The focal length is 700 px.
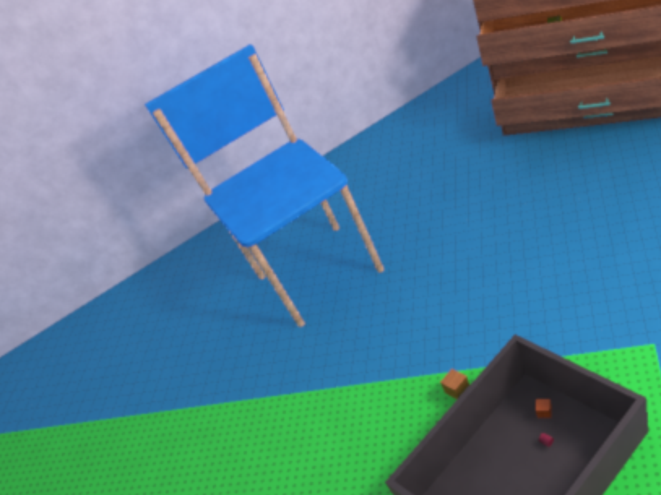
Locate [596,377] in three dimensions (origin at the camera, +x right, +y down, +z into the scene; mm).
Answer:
(494, 238, 1235)

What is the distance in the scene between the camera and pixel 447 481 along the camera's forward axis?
1.326 metres

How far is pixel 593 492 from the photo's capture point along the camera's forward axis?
1.147m

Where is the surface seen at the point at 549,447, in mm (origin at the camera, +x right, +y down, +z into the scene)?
(425, 387, 1294)

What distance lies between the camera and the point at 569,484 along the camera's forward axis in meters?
1.223

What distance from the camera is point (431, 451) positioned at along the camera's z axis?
1.294 metres

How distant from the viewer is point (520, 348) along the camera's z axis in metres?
1.376

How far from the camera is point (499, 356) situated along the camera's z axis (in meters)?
1.355

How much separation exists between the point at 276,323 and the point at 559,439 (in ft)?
5.387

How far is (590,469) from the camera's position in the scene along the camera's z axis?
1110 millimetres

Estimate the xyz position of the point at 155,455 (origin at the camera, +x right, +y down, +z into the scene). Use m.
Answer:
(-0.405, 0.485, 1.669)

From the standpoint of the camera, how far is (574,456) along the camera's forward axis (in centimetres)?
125.9

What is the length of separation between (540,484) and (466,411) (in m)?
0.198

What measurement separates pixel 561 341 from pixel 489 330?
0.259m

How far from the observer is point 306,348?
264.8cm
